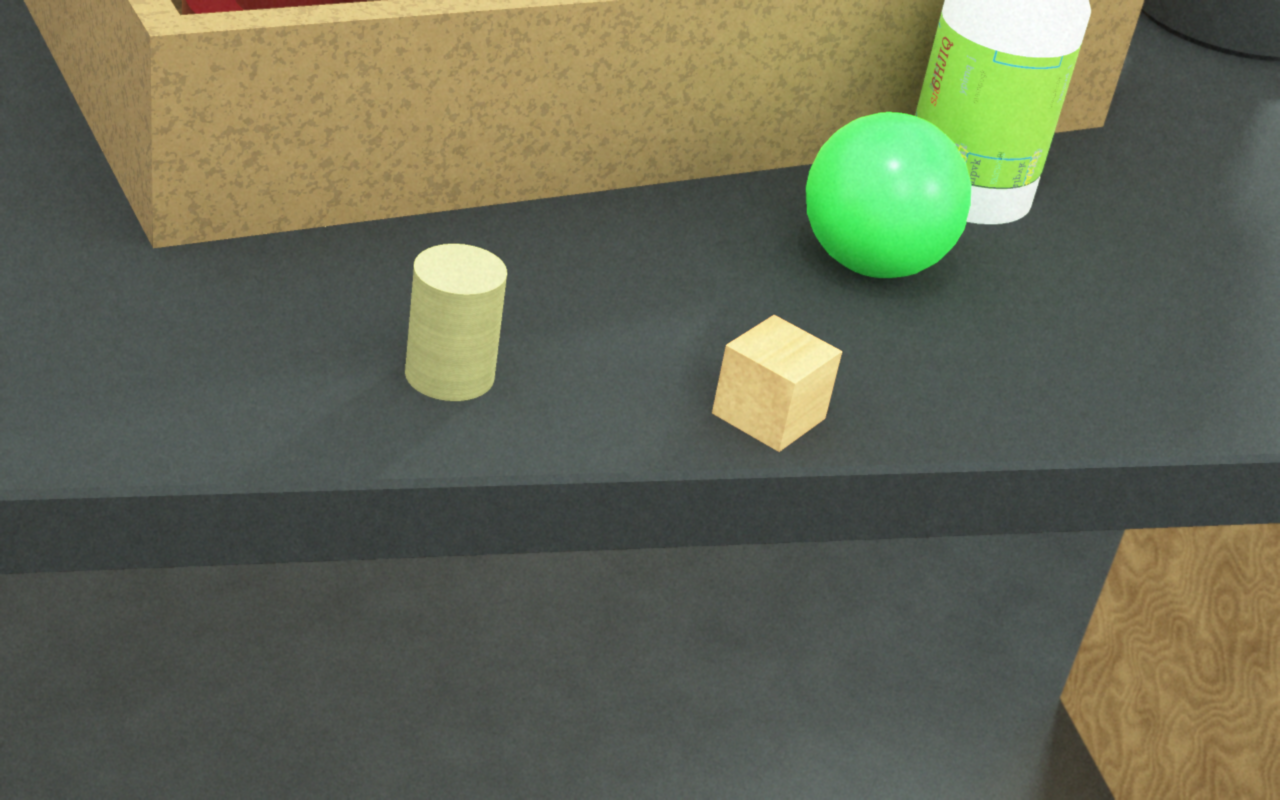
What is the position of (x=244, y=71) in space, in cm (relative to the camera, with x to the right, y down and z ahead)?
(-12.3, -10.3, 57.5)

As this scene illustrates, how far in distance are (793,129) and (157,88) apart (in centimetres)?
24.4

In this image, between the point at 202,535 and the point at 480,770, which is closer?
the point at 202,535

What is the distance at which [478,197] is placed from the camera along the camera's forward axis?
25.44 inches

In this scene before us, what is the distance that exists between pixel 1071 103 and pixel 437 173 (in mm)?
280

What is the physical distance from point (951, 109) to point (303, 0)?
0.875 ft

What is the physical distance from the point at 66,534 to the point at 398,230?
173 millimetres

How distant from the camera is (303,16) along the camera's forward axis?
0.580 meters

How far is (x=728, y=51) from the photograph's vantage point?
0.659 meters

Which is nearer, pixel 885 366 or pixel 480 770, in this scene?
pixel 885 366

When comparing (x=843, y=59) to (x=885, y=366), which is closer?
(x=885, y=366)

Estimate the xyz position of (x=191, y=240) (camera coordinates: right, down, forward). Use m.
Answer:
(-0.147, -0.052, 0.602)

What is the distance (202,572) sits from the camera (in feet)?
5.171

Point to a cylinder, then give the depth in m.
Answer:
[455, 321], 0.537 m

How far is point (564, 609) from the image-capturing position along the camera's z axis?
5.263 feet

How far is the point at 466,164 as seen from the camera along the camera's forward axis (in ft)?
2.084

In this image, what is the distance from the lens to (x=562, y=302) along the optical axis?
606 millimetres

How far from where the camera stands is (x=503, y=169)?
0.644 meters
